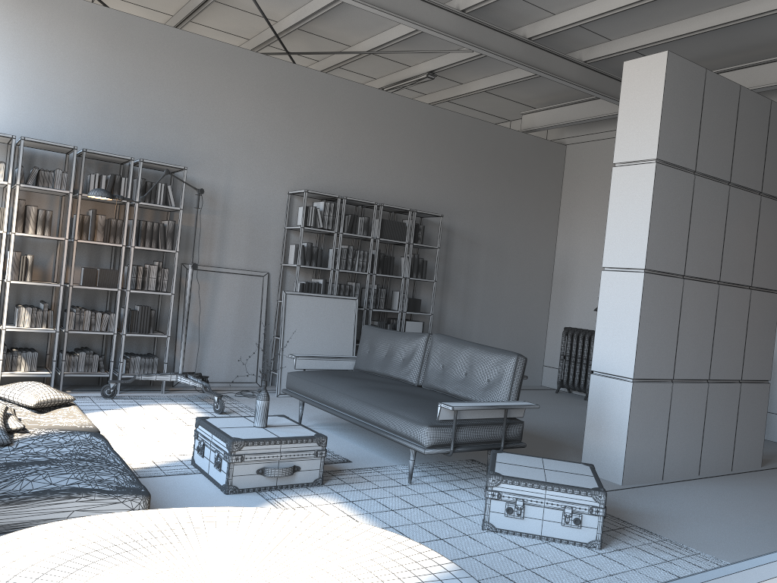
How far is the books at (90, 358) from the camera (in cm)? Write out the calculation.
Edges: (89, 348), (89, 372)
Physical size: about 23.0 cm
Size in the image = 372 - 348 = 24 px
Focal length: about 670 px
Depth = focal length * physical size / size in the image = 670 * 23.0 / 24 = 642.1 cm
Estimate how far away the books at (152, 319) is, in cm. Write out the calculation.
Edges: (153, 308), (151, 333)
Physical size: about 25.3 cm
Size in the image = sqrt((153 - 151)^2 + (333 - 308)^2) = 25 px
Depth = focal length * physical size / size in the image = 670 * 25.3 / 25 = 678.0 cm
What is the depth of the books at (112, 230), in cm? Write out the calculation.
Edges: (112, 218), (110, 243)
Physical size: about 24.3 cm
Size in the image = sqrt((112 - 110)^2 + (243 - 218)^2) = 25 px
Depth = focal length * physical size / size in the image = 670 * 24.3 / 25 = 651.2 cm
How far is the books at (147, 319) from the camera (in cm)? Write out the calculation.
Edges: (148, 305), (147, 333)
Physical size: about 27.7 cm
Size in the image = sqrt((148 - 147)^2 + (333 - 305)^2) = 28 px
Depth = focal length * physical size / size in the image = 670 * 27.7 / 28 = 662.8 cm
